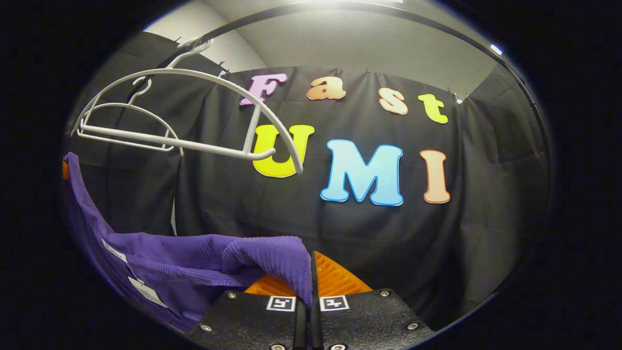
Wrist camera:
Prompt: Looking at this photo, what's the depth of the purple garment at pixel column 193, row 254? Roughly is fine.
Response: around 13 cm

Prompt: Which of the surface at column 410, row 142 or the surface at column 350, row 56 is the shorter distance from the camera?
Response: the surface at column 410, row 142

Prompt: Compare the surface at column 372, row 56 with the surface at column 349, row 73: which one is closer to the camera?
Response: the surface at column 349, row 73

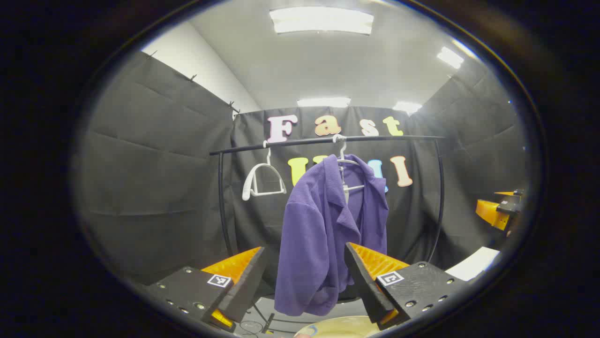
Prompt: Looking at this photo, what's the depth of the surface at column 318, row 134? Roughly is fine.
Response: around 143 cm

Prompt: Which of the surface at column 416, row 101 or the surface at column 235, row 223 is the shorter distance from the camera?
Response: the surface at column 235, row 223

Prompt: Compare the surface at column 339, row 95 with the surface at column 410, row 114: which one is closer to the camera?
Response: the surface at column 410, row 114

